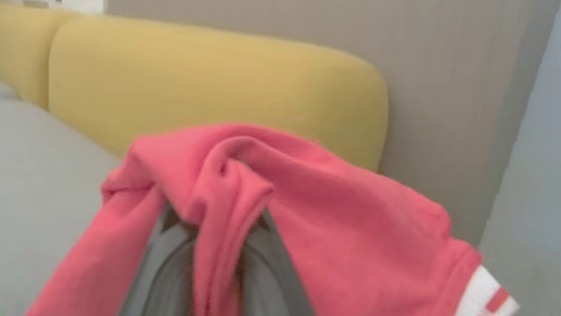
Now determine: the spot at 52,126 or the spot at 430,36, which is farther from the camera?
the spot at 52,126
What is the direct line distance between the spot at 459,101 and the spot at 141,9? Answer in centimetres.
115.8 cm
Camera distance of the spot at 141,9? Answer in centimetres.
143.4 cm
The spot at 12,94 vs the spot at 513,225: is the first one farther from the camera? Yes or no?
yes
